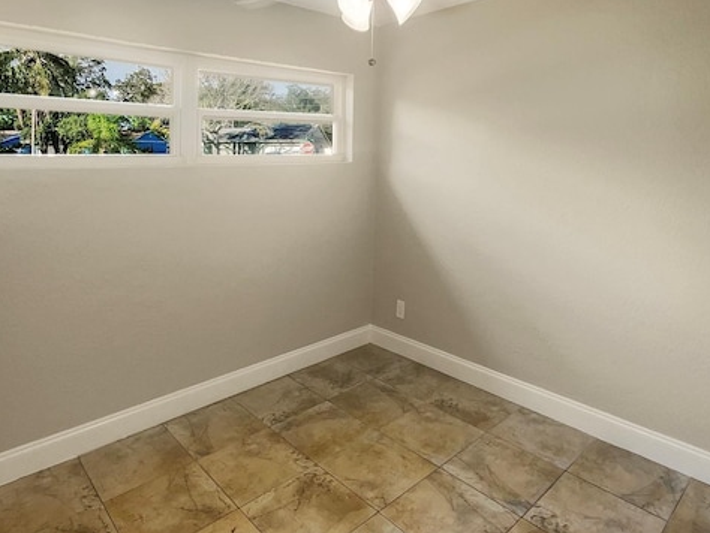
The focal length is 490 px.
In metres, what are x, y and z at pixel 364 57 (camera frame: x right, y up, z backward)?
(0.07, 1.47, -3.42)

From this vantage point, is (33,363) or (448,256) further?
(448,256)

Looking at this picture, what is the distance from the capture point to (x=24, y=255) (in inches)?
84.8

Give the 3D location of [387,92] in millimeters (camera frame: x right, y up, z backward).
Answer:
(224, 1234, -3444)

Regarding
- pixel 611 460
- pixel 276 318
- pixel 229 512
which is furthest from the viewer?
pixel 276 318

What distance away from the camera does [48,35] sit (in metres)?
2.15

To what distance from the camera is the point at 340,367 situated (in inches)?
135

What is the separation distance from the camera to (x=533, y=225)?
279 centimetres

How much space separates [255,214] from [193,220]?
0.40 m

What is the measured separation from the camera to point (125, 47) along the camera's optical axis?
238 cm

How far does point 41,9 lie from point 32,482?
6.88 ft

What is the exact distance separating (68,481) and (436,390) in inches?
81.2

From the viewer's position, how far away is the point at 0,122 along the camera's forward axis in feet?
6.90

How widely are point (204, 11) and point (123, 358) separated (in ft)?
6.17

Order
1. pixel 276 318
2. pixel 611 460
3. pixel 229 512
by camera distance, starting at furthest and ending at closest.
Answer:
pixel 276 318 → pixel 611 460 → pixel 229 512

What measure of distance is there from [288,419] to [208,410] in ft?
1.57

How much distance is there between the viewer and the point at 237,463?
2.38 m

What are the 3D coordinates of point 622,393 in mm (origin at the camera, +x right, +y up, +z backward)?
(1378, -652, -2568)

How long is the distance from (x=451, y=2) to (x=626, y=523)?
280cm

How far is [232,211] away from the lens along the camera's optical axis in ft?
9.36

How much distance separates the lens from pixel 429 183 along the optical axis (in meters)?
3.27

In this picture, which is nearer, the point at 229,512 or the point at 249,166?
the point at 229,512
